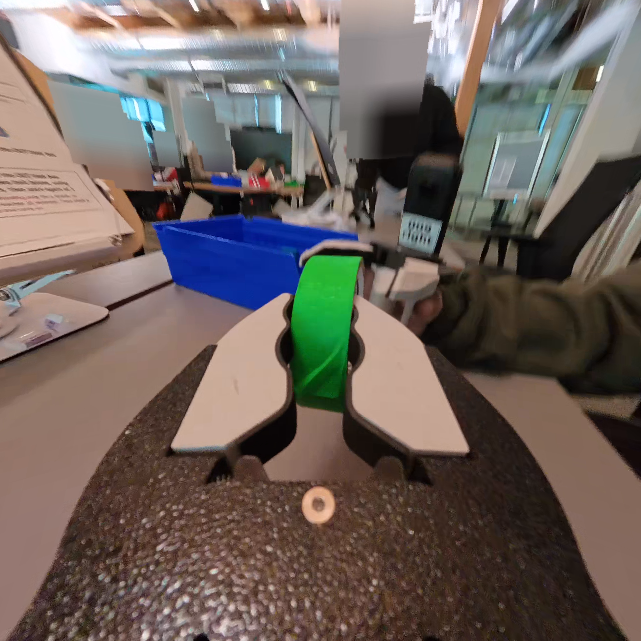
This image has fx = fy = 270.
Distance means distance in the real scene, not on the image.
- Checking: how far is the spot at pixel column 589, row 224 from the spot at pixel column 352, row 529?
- 141.8 cm.
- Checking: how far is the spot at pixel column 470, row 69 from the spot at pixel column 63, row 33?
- 678.5 cm.
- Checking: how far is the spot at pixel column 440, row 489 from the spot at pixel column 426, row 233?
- 26.1 cm.
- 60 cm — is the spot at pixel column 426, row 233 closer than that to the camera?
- Yes.
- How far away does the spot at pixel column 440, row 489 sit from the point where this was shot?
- 5.4 cm.
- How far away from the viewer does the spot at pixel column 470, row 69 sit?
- 299.9 cm.
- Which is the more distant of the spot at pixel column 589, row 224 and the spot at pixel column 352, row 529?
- The spot at pixel column 589, row 224.
